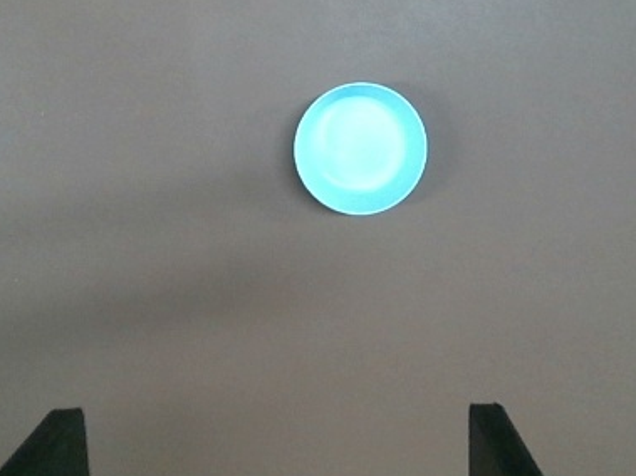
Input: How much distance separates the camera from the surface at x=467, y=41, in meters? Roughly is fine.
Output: 0.60m.
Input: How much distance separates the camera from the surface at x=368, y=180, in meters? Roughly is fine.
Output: 0.63m.
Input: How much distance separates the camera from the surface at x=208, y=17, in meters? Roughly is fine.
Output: 0.60m.
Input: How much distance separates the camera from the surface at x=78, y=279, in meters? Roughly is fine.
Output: 0.66m.
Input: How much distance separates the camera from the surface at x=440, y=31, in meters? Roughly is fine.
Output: 0.60m.
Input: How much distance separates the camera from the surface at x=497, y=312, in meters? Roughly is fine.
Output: 0.67m.
